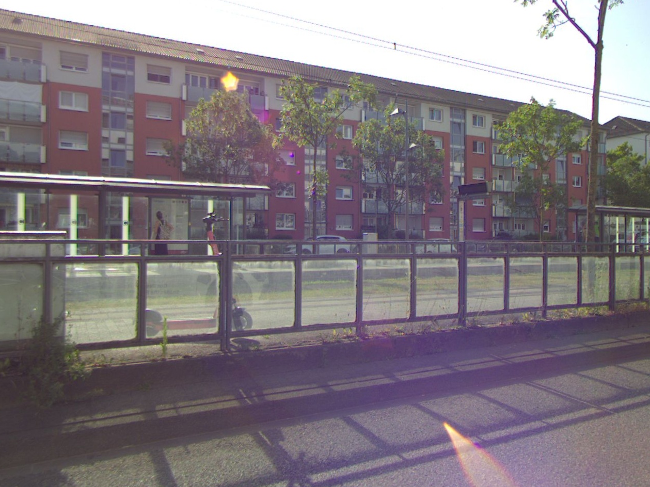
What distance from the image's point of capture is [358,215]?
46.2m

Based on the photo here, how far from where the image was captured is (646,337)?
6.44m

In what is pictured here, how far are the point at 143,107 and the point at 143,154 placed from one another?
3.35 meters

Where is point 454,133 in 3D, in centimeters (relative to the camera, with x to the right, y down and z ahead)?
(1377, -1115, 5322)

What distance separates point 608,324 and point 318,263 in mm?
11138

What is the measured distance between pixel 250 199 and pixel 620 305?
1406 inches

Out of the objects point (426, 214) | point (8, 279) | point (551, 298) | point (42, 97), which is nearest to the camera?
point (8, 279)

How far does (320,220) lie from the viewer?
1759 inches

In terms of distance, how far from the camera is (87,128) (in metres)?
35.9

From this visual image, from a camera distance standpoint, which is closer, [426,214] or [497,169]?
[426,214]

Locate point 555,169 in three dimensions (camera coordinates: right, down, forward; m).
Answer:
(27.80, -8.63, 60.48)

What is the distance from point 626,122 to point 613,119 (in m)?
2.70

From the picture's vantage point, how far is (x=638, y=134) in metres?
66.5

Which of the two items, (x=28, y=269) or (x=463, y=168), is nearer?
(x=28, y=269)

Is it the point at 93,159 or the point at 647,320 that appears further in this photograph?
the point at 93,159

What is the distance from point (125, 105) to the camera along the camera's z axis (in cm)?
3711

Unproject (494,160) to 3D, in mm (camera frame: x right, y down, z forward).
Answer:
(18348, -8607, 54332)

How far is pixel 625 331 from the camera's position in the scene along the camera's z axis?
261 inches

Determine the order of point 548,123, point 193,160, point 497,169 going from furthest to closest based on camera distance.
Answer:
1. point 497,169
2. point 193,160
3. point 548,123

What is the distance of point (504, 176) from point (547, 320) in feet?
168

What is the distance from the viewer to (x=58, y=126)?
35223 mm

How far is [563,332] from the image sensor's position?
636 cm

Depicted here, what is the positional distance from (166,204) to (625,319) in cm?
1324
